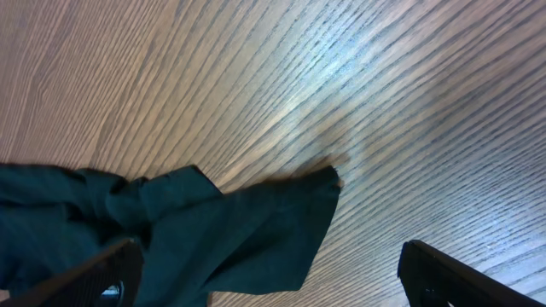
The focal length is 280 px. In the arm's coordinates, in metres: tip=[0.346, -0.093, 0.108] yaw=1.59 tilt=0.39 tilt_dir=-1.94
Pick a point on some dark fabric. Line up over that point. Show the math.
Dark fabric: pixel (232, 242)
Going straight down, the gripper lands at: (328, 158)
Error right in the image ≈ -0.071 m
Error up in the image ≈ -0.076 m
Image right, in the arm's axes = (cos(yaw), sin(yaw)) = (cos(1.59), sin(1.59)) = (-0.019, 1.000)
Image up, in the arm's axes = (-sin(yaw), cos(yaw)) = (-1.000, -0.019)
Move = error right × image right + error up × image up = -0.071 × (-0.019, 1.000) + (-0.076) × (-1.000, -0.019) = (0.077, -0.070) m
New position = tip + move = (0.346, -0.093) + (0.077, -0.070) = (0.423, -0.163) m
Length of the move = √(0.077² + (-0.070)²) = 0.104 m
Lined up already (within 0.02 m)? 0.104 ≥ 0.02, so no
